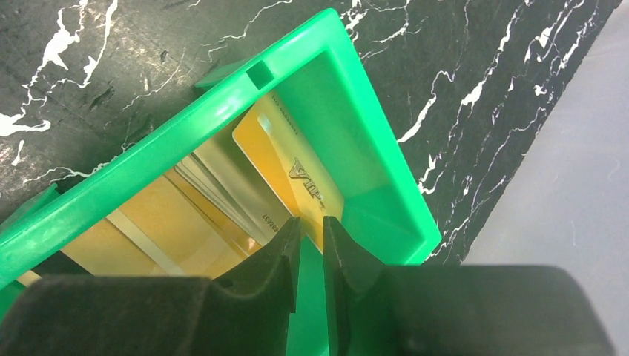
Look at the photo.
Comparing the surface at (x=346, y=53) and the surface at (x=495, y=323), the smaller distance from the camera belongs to the surface at (x=495, y=323).
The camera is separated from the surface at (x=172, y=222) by 16.2 cm.
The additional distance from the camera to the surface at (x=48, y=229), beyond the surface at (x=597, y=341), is 5.3 cm.
